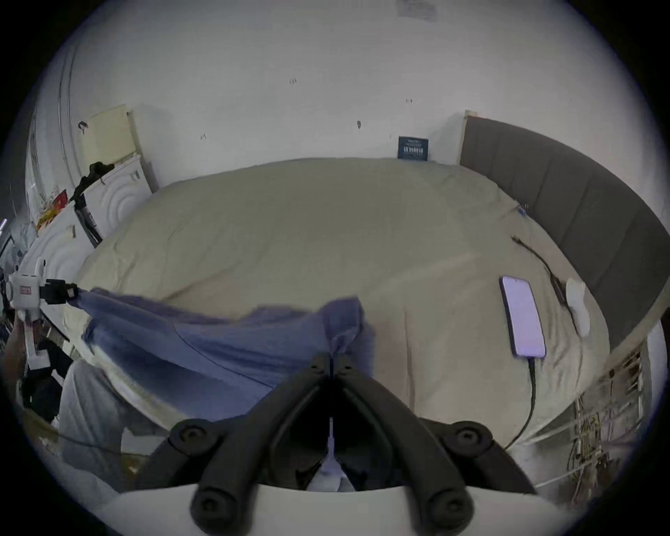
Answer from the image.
Between the spot at 211,411 and the spot at 481,157, the one closer to the camera is the spot at 211,411.
Between the spot at 237,136 and the spot at 432,298, the one closer to the camera is the spot at 432,298.
Between the spot at 261,193 and the spot at 381,241, the one closer to the camera is the spot at 381,241.
